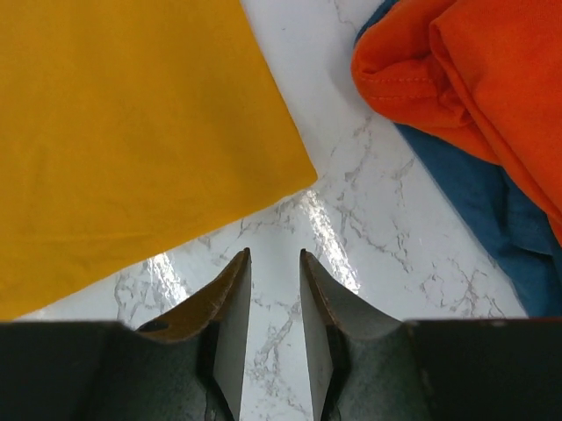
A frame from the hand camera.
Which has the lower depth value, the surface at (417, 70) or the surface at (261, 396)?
the surface at (417, 70)
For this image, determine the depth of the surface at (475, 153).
about 165 mm
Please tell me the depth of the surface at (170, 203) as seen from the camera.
about 187 mm
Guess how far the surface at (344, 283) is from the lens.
about 198 mm
